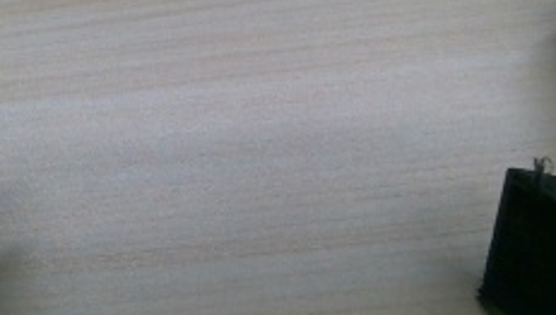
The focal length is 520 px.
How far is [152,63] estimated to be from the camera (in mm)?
118

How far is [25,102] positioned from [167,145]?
34 millimetres

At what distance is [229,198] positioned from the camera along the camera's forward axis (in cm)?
10.6

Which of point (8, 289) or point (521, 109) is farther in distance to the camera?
point (521, 109)

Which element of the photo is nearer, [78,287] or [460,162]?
[78,287]

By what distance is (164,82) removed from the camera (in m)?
0.117

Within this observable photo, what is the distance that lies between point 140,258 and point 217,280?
0.61 inches

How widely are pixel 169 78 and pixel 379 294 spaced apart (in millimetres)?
63

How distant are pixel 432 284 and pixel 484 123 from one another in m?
0.038

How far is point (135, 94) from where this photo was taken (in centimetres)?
11.4

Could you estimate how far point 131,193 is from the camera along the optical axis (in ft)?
0.343

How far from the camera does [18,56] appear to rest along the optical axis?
0.115 metres

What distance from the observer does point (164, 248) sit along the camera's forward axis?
101mm

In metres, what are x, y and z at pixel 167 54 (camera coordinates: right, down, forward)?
(-0.026, -0.024, 0.120)

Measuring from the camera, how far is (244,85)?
11.9 cm

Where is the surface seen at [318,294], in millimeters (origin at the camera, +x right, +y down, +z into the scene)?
(7, 26, 101)

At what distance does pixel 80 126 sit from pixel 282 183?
0.149 ft

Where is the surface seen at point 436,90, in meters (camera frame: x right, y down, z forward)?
(0.034, -0.015, 0.124)

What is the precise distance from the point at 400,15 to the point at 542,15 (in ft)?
0.112

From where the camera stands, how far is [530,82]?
0.128 metres

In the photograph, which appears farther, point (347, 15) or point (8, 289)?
point (347, 15)
